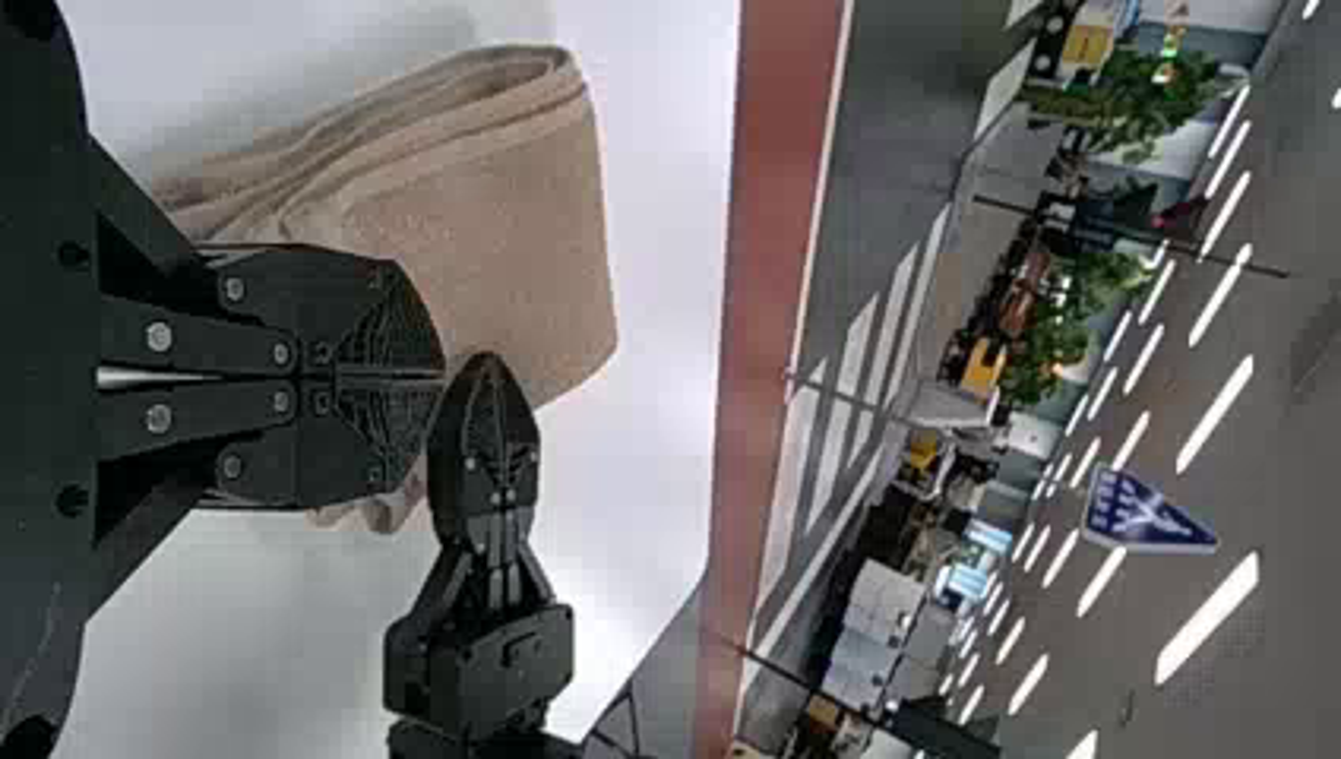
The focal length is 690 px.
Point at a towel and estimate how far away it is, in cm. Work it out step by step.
Pixel: (441, 175)
Edges: (353, 101), (461, 361)
Size in the image = √((461 - 353)² + (361 - 101)²) = 282 px
True size ≈ 12.6 cm
Distance = focal length · true size / size in the image = 690 · 12.6 / 282 = 30.8 cm
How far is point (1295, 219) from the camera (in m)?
6.040
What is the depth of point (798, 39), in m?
2.614
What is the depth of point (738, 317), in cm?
313.8
